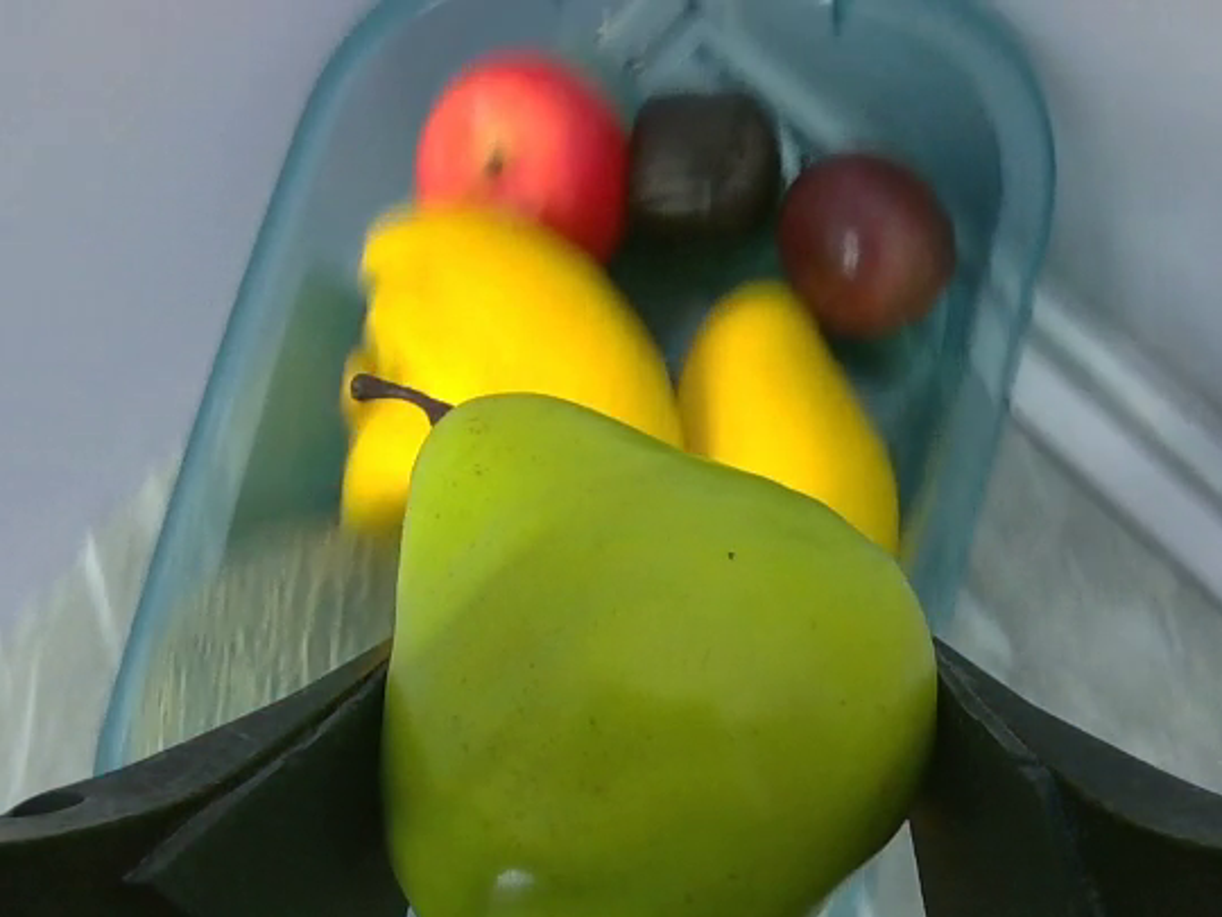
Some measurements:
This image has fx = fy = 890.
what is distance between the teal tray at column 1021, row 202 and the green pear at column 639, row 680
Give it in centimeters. roughly 20.1 cm
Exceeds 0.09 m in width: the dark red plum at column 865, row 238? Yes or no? no
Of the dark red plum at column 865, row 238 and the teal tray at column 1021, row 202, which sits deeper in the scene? the dark red plum
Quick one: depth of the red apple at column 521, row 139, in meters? roughly 0.287 m
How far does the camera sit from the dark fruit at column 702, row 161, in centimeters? roughly 29.6 cm
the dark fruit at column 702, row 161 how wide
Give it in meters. roughly 0.050 m
